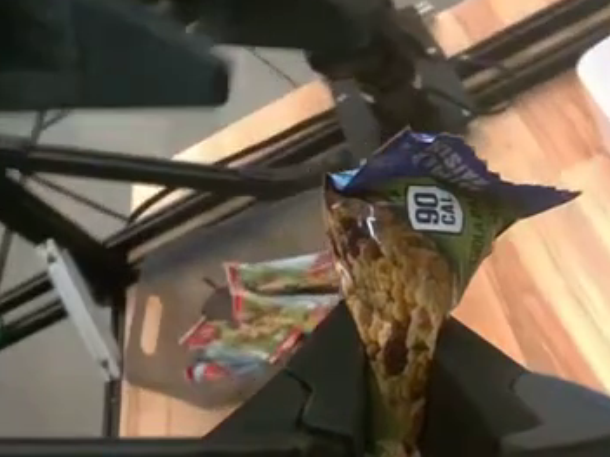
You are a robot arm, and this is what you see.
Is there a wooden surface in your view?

Yes, there is.

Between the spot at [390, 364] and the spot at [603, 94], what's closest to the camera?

The spot at [390, 364] is closer.

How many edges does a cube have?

A cube has twelve edges.

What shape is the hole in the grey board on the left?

It is a long slot with rounded ends.

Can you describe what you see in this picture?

A gripper holds up a snack bar in a wrapper marked 90 CAL, with more wrapped packets on a grey board on a wooden surface behind it, among black frame bars.

